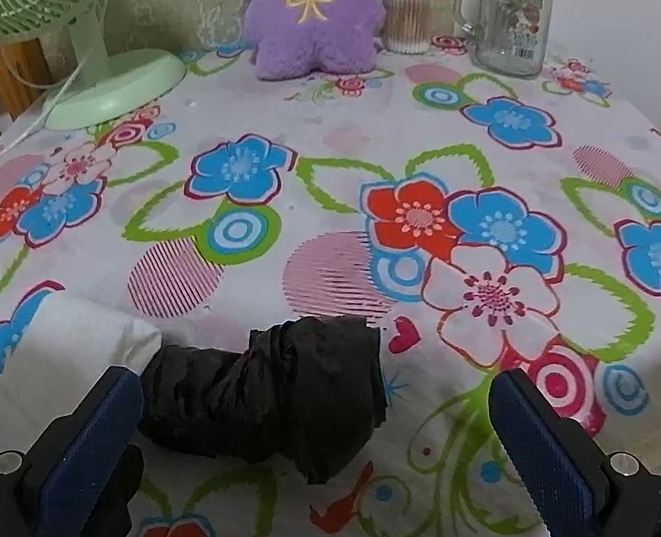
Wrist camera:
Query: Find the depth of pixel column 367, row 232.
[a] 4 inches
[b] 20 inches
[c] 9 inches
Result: c
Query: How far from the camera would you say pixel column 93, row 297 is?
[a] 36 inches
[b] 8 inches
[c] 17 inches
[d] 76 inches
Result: b
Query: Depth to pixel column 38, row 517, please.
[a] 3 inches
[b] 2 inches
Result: b
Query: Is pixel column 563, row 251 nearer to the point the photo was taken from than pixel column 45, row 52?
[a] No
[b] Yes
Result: b
